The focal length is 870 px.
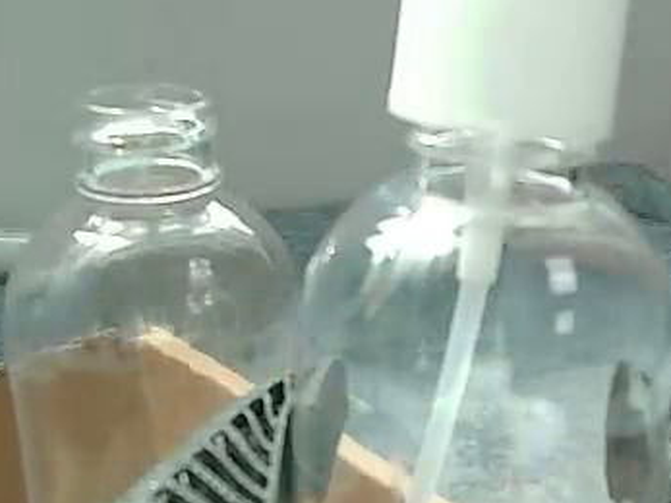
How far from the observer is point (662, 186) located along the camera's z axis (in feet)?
1.427

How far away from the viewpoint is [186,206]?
0.123 metres

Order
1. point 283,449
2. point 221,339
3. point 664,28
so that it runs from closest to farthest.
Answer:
point 283,449 < point 221,339 < point 664,28

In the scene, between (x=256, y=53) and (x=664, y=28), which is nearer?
(x=256, y=53)

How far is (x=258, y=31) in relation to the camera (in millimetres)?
376

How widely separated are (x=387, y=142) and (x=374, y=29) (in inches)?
2.17

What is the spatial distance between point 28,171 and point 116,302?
25.4 centimetres

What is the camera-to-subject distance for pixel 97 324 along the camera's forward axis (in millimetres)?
125

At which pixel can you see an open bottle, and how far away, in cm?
[147, 300], 12.6 cm

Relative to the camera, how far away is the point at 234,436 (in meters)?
0.107

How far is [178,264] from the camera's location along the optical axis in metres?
0.125

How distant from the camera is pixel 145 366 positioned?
0.128 m

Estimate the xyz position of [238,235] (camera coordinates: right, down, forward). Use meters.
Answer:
(-0.014, -0.002, 0.130)

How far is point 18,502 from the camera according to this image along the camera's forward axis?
20.1cm

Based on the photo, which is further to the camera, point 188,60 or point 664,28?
point 664,28

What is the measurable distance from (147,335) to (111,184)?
2.2 cm

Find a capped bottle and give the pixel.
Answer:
(484, 271)

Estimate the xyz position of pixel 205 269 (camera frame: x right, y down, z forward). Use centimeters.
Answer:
(-1.8, 0.3, 12.6)
